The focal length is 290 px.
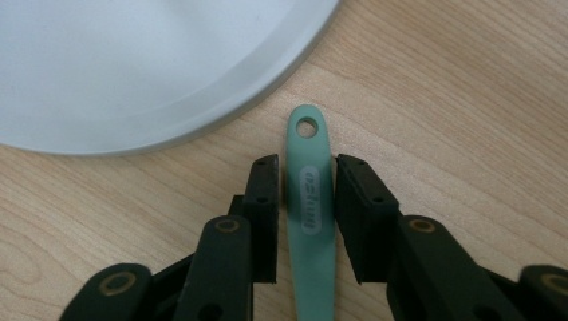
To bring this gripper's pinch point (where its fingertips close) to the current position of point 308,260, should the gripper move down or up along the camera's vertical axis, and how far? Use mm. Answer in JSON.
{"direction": "down", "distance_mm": 24}

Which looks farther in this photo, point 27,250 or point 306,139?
point 27,250

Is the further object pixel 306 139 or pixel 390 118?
pixel 390 118

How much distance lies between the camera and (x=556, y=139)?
11.0 cm

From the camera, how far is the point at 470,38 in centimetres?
11.1

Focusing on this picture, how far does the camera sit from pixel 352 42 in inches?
4.40

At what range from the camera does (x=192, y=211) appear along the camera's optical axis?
11.3cm

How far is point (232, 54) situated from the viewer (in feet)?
0.339

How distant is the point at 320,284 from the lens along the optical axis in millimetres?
90

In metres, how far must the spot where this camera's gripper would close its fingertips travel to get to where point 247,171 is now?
0.023

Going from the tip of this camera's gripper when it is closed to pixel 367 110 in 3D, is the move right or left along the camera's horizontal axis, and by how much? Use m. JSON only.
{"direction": "right", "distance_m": 0.023}

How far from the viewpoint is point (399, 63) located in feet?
0.365

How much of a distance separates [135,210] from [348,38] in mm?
107

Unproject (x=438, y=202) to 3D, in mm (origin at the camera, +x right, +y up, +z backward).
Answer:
(60, -16, -111)

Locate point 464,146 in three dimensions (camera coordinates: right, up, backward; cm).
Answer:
(6.9, 0.5, -11.1)

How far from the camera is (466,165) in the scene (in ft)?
0.364

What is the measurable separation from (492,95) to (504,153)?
0.023 meters

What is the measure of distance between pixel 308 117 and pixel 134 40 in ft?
0.225

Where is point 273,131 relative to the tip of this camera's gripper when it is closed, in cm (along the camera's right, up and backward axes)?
(-1.3, 1.8, 0.0)

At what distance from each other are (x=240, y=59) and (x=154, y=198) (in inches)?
2.46

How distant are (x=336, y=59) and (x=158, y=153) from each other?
0.256 feet

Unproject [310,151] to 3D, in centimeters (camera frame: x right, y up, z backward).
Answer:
(0.8, 0.3, -9.0)

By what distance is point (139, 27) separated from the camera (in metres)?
0.104

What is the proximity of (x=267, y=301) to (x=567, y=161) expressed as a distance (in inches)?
4.99

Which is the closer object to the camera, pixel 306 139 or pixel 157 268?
pixel 306 139
